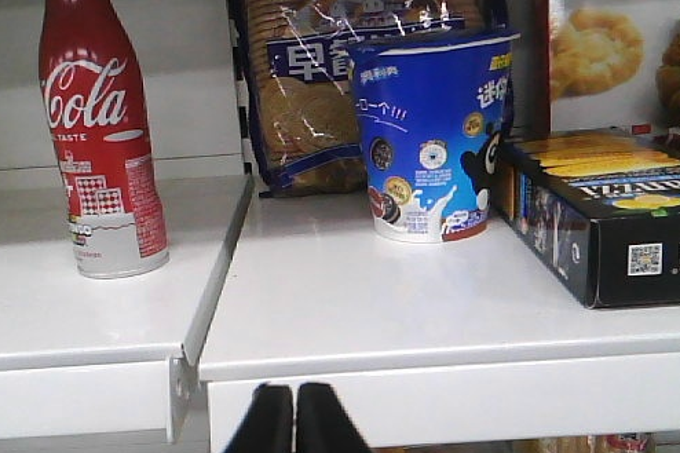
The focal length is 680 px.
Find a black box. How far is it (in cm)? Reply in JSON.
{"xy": [628, 216], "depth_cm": 26.9}
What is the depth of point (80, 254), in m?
0.376
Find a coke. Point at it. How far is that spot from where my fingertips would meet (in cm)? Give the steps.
Where the fingertips would meet: pixel (293, 433), depth ~ 12.0 cm
Coke: pixel (90, 70), depth ~ 33.8 cm
Ahead = object depth - fingertip depth = 33.8 - 12.0 = 21.8 cm
Right of the fingertips ~ -10.0 cm
Down from the fingertips ~ -12.6 cm
Distance = sqrt(ahead**2 + right**2 + down**2) = sqrt(21.8**2 + (-10.0)**2 + (-12.6)**2) = 27.1 cm
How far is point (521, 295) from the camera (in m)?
0.302
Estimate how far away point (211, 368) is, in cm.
26.5
